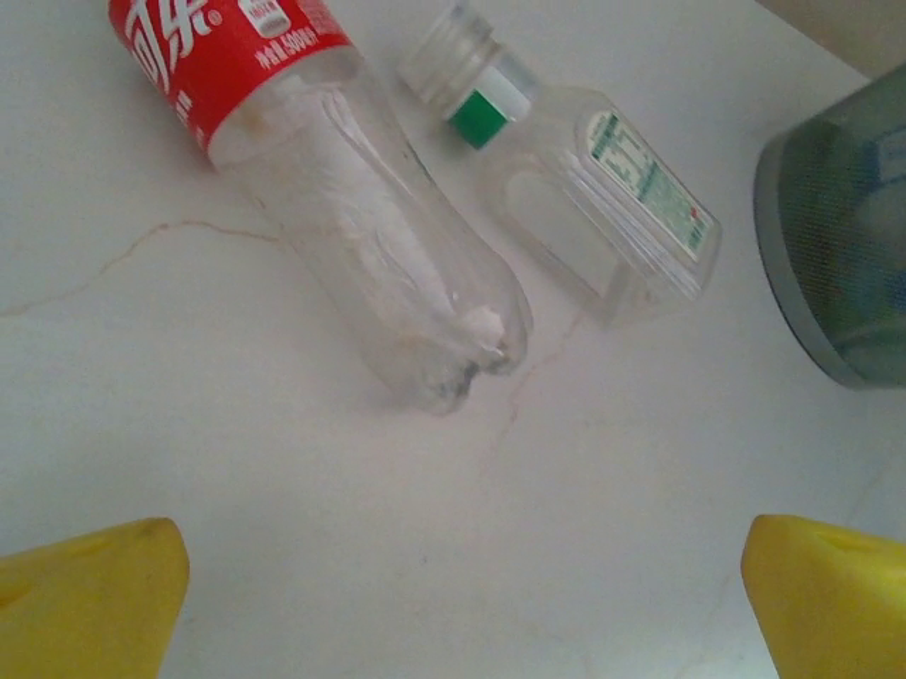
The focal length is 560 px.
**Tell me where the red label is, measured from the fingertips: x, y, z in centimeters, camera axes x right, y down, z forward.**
(-6.1, -11.6, 6.3)

